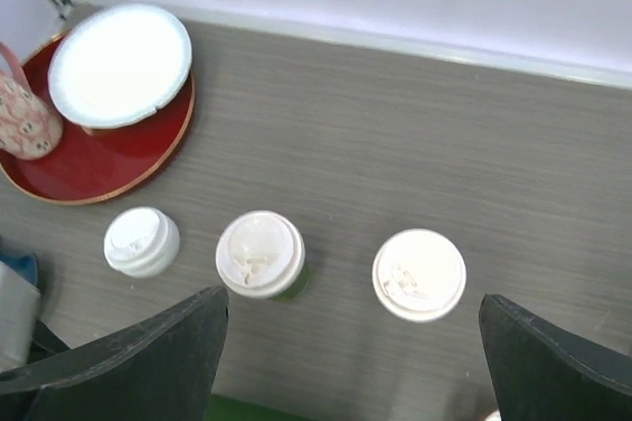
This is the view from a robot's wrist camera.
Operator: Looking at the cup at (262, 264), how wide is it? (in cm)
Robot: My estimate is 9 centimeters.
Operator: Of the pink-rimmed mug at (30, 127) and the cup at (262, 264), which is a longer way from the camera?
Robot: The pink-rimmed mug is the farther one.
Operator: How far does the cup at (262, 264) sit from the round tray at (95, 167)? (in cm)
Robot: 36 centimeters
